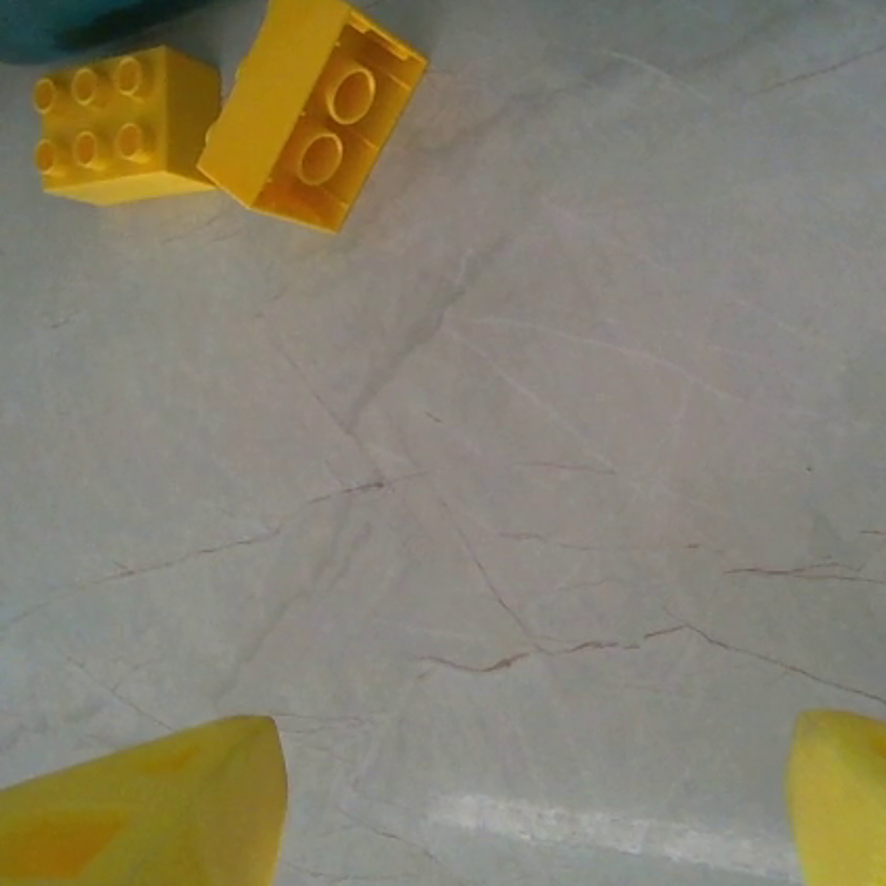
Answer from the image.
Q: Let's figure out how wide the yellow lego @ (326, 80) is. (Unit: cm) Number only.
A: 3.5
